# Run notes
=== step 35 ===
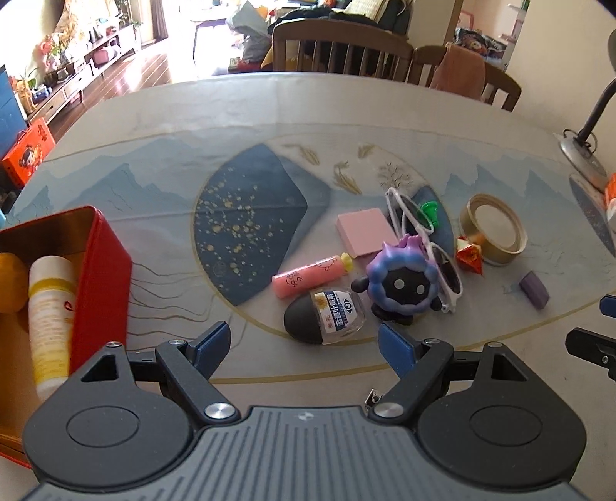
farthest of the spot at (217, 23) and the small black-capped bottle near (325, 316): the spot at (217, 23)
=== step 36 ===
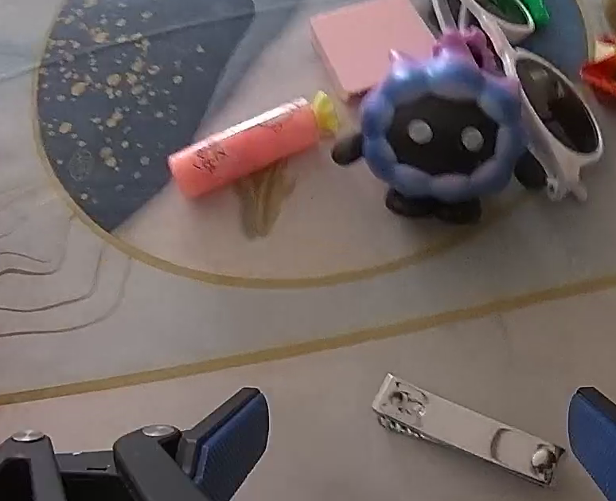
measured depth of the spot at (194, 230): 205 mm
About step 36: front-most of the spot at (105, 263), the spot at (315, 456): the spot at (315, 456)
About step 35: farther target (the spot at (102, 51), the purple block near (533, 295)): the spot at (102, 51)
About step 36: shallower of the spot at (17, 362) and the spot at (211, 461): the spot at (211, 461)
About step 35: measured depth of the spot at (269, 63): 1572 mm
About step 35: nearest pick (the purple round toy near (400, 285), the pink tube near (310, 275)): the purple round toy
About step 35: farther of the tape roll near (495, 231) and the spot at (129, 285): the tape roll near (495, 231)
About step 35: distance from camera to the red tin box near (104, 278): 162 mm
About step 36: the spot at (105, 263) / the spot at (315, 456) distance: 98 mm
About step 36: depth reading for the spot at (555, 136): 188 mm
